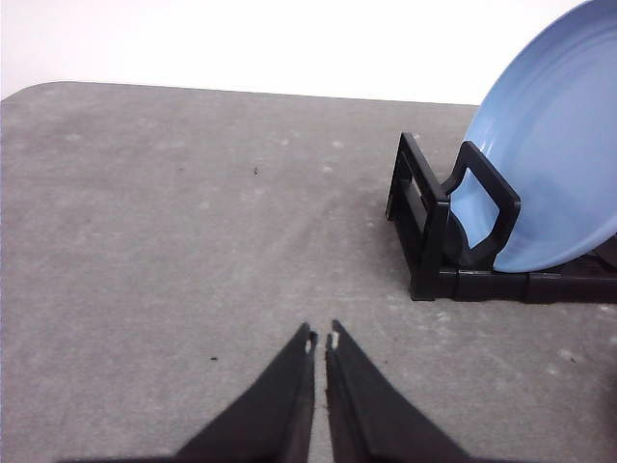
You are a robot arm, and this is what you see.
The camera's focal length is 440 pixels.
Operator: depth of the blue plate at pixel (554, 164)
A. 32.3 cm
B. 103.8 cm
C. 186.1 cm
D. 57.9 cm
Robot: A
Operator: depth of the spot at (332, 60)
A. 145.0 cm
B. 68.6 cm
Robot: B
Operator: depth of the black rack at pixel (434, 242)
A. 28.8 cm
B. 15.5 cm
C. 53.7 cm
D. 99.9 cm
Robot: A
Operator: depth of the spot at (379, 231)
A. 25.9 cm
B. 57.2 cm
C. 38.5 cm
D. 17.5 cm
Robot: C
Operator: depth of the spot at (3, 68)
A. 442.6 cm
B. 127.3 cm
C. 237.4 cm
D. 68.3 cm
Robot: D
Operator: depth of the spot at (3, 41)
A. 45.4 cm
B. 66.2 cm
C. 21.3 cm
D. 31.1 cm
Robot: B
